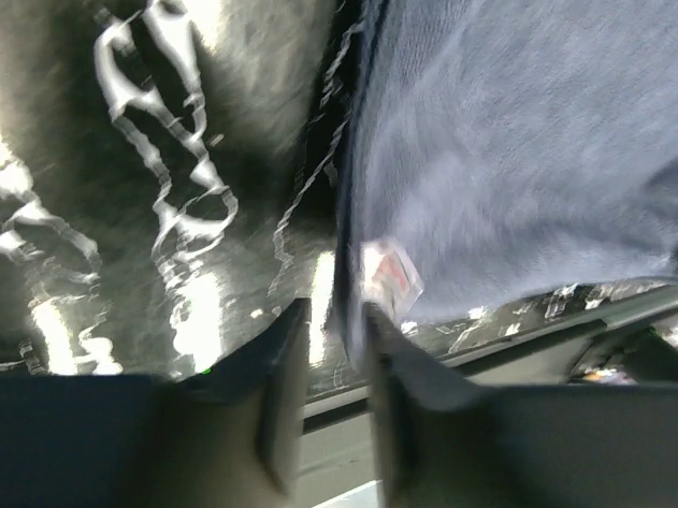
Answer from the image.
Query: distance camera the marbled counter at (156,212)
Use a full sentence.
Result: From the lens, the marbled counter at (156,212) is about 14.0 cm away.
Query: Between the dark towel at (511,159) and the point at (152,165), how far is it? Use a full sentence.
Result: The dark towel at (511,159) lies at a distance from the point at (152,165) of about 15.3 cm.
Query: Checking: how far is the dark towel at (511,159) from my camera right now? Use a full sentence.
Result: The estimated depth of the dark towel at (511,159) from the camera is 19.3 cm.
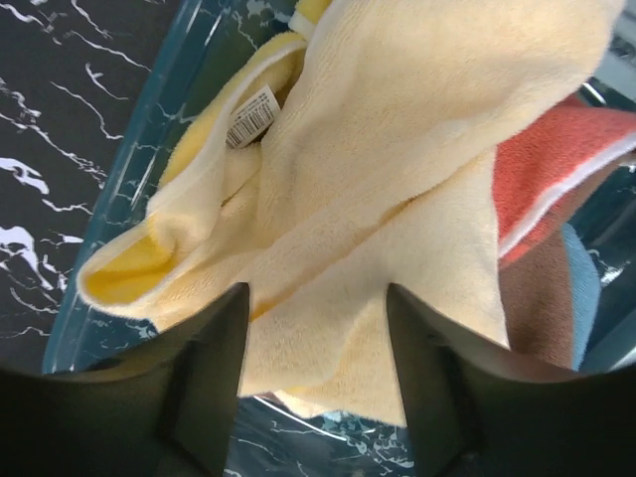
Query: distance camera the point at (193,275)
Use a full sentence.
Result: From the lens, the point at (193,275) is about 16.9 cm away.
Query: Between the yellow towel at (397,179) and the point at (120,107), how far is it? Use a full sentence.
Result: The yellow towel at (397,179) lies at a distance from the point at (120,107) of about 17.8 cm.
Query: Checking: how far is the yellow towel at (397,179) from my camera right now? Use a full sentence.
Result: The estimated depth of the yellow towel at (397,179) from the camera is 13.7 cm.
